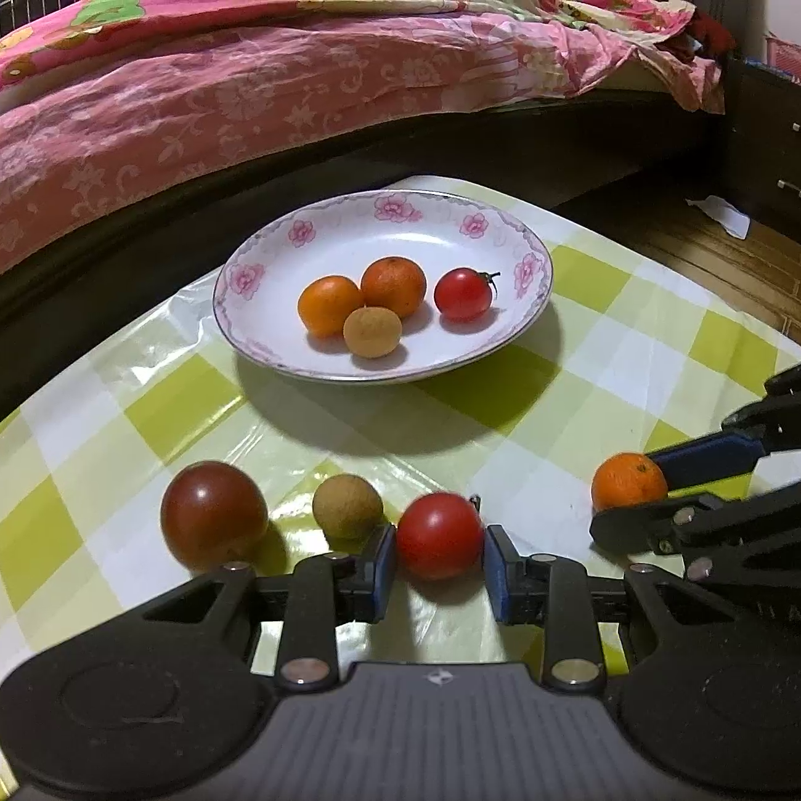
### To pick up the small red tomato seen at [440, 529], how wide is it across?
approximately 0.029 m

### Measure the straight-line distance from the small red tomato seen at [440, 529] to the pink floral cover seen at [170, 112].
approximately 0.292 m

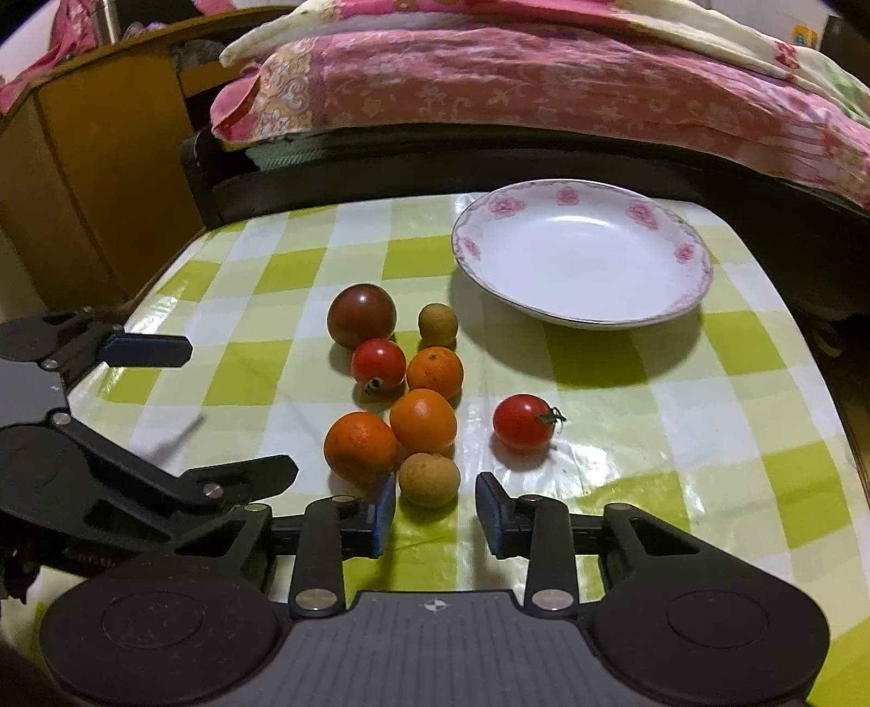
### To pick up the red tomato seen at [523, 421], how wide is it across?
approximately 0.029 m

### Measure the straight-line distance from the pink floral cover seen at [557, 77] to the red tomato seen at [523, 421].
approximately 0.307 m

